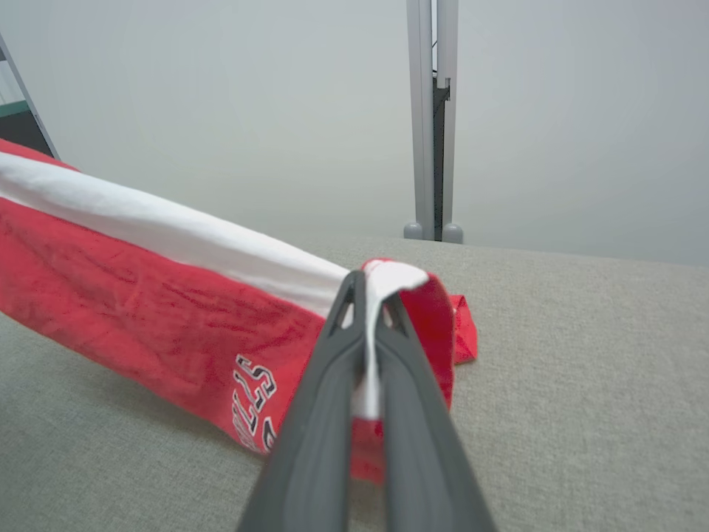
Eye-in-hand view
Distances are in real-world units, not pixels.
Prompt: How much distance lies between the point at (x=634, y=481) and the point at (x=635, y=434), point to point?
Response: 2.9 cm

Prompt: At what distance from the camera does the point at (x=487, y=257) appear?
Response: 37.3 cm

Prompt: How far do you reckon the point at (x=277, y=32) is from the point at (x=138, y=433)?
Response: 65.0 cm

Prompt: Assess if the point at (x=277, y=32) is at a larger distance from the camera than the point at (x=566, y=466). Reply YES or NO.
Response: YES

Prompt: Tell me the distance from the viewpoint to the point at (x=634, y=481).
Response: 17.1 cm

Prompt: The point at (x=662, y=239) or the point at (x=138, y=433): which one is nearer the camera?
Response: The point at (x=138, y=433)

